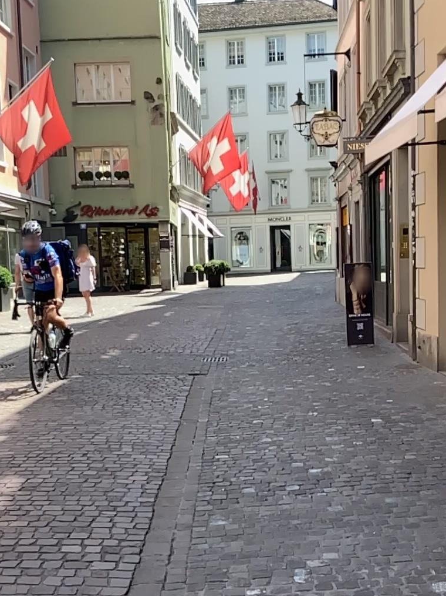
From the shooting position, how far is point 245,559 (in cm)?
444

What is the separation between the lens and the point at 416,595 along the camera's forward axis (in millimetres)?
3865

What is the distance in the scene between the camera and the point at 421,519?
4859 mm

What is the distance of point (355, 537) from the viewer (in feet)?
15.3
